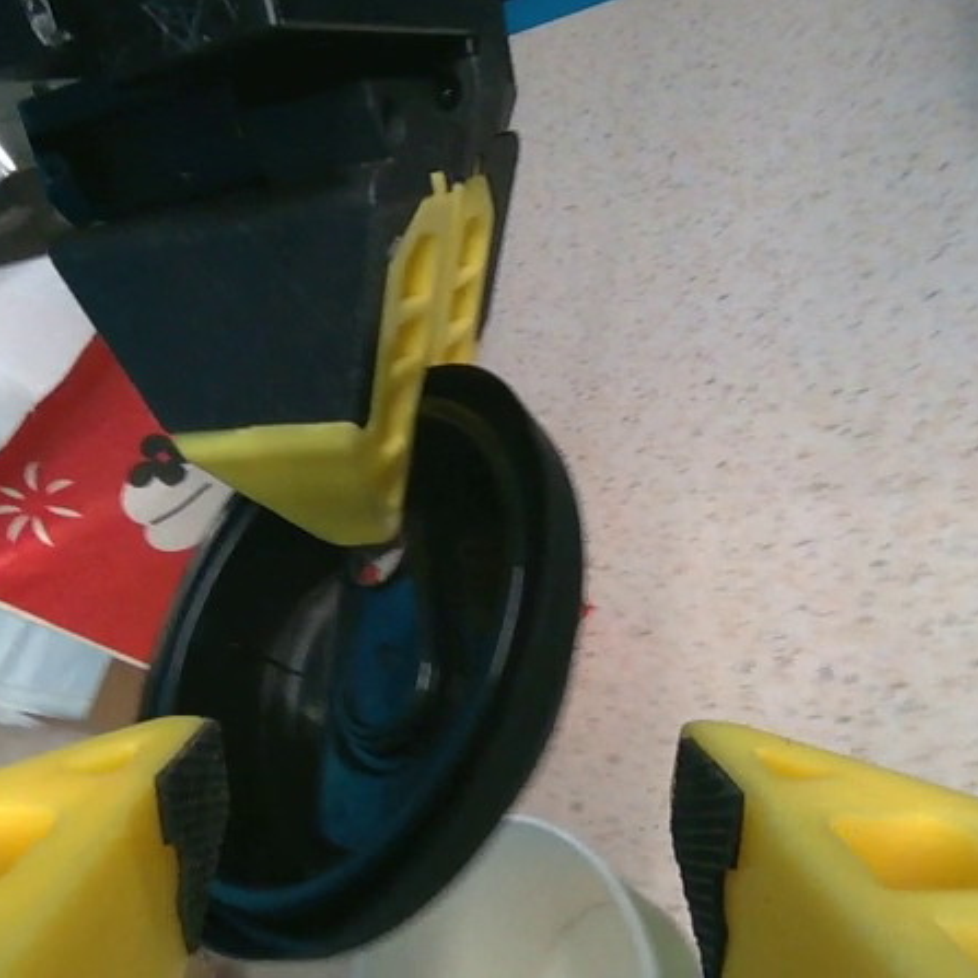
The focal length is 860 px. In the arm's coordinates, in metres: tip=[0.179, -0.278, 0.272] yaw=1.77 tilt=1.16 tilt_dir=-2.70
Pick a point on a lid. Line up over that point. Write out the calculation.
Lid: pixel (383, 683)
Going straight down, the gripper lands at: (473, 781)
Error right in the picture: about -0.025 m
Error up in the picture: about 0.021 m
Picture right, in the arm's axes = (cos(yaw), sin(yaw)) = (cos(1.77), sin(1.77)) = (-0.198, 0.980)
Picture up, in the arm's axes = (-sin(yaw), cos(yaw)) = (-0.980, -0.198)
Move = error right * picture right + error up * picture up = -0.025 * (-0.198, 0.980) + 0.021 * (-0.980, -0.198) = (-0.016, -0.029) m
Goal = tip + move = (0.179, -0.278) + (-0.016, -0.029) = (0.163, -0.307) m
Distance to move = sqrt((-0.016)^2 + (-0.029)^2) = 0.033 m
Already lined up (within 0.02 m)? 0.033 >= 0.02, so no
